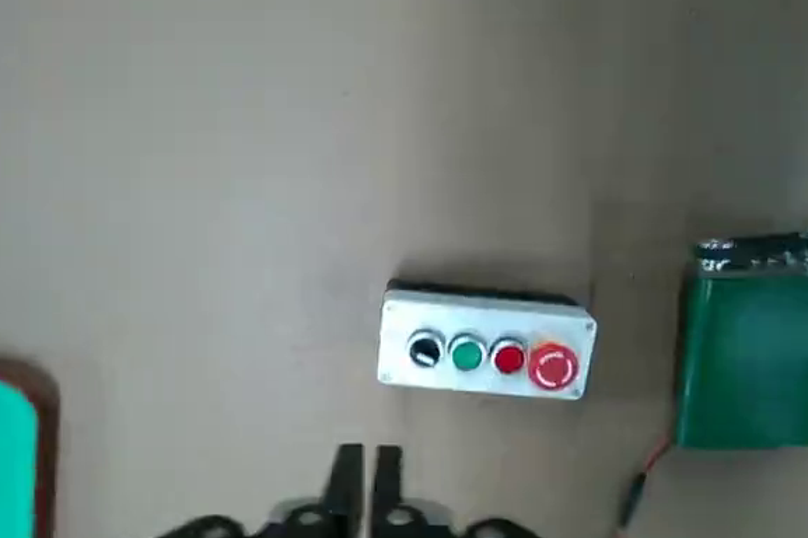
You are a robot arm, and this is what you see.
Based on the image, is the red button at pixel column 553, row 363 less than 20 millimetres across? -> No
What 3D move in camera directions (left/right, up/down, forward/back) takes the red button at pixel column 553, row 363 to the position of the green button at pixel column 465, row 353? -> Left: 67 millimetres, up: 7 millimetres and forward: 7 millimetres
